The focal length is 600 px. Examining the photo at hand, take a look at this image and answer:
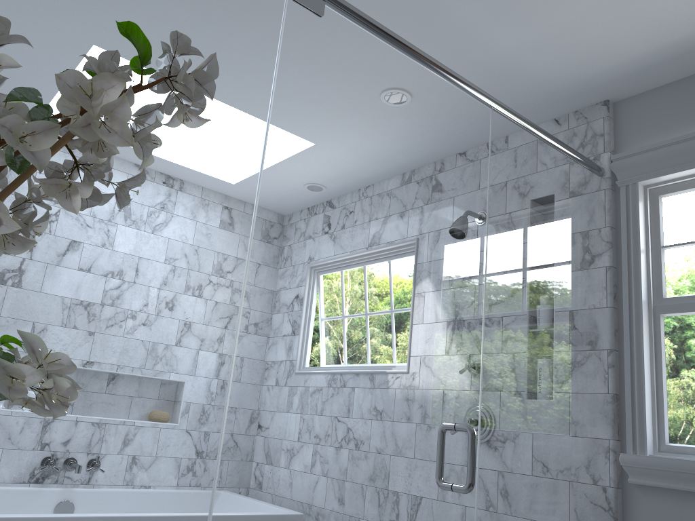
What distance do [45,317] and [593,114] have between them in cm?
445

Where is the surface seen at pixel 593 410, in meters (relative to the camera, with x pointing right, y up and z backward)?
(1.95, -1.19, -4.77)

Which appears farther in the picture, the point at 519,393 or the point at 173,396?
the point at 173,396

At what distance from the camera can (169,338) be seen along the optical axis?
17.4ft

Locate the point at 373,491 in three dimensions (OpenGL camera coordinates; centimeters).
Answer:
(19, -165, -429)

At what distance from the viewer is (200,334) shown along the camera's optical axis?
5448mm

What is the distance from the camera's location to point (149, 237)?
225 inches

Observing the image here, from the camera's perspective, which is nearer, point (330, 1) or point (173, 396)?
point (330, 1)

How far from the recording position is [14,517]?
3615 millimetres

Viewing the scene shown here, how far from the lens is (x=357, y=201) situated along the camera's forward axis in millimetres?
6164

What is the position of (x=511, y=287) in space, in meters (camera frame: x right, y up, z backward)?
(1.44, -0.24, -5.28)

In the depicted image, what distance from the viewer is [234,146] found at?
637 centimetres

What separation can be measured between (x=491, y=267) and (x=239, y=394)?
2507mm

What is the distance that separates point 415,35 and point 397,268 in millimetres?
3521

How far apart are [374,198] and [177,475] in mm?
3135

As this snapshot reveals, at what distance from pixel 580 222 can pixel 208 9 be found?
398 cm

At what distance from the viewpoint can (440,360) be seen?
4.86 metres

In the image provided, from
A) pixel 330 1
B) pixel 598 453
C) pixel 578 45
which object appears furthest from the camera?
pixel 598 453

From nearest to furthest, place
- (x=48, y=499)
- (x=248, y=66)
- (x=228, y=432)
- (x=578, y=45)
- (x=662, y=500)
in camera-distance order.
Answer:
(x=662, y=500) < (x=578, y=45) < (x=48, y=499) < (x=228, y=432) < (x=248, y=66)

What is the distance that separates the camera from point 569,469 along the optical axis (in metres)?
4.40

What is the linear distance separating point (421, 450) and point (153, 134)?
404cm

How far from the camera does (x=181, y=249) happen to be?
19.0 ft

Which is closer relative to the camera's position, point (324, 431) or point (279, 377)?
point (324, 431)
